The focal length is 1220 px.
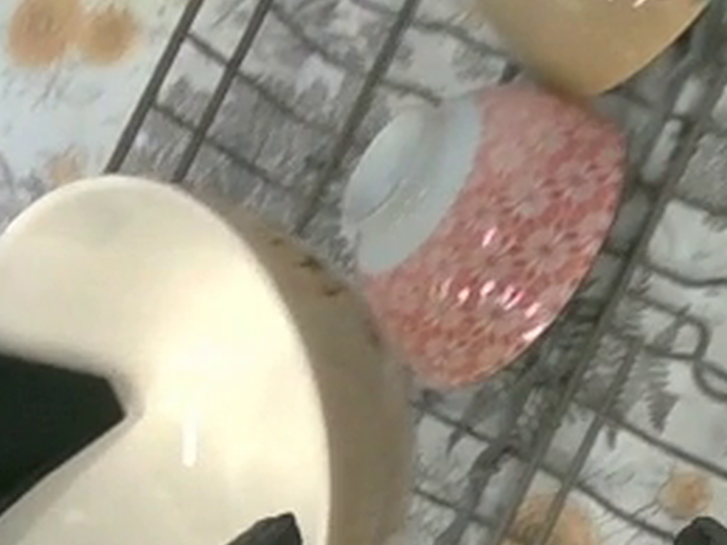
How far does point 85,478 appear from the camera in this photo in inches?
12.09

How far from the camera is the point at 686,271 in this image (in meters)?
0.454

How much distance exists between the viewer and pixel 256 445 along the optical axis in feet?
0.996

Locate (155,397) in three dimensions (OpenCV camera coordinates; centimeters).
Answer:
(-5.1, 3.2, 31.0)

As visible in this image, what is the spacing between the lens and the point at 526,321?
1.291 ft

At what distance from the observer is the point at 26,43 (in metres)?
0.633

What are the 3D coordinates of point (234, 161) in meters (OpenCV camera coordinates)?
(-0.054, -0.047, 0.544)

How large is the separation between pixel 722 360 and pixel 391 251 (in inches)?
5.21

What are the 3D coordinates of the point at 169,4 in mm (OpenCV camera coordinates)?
(-89, -124, 598)

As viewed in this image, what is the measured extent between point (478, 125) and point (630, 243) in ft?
0.312

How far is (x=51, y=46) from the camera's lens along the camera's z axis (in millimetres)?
625

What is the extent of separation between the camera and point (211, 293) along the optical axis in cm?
29.5

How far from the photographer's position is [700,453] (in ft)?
1.422

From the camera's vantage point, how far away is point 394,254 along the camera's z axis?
0.409 meters

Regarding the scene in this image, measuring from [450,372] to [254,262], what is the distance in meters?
0.188
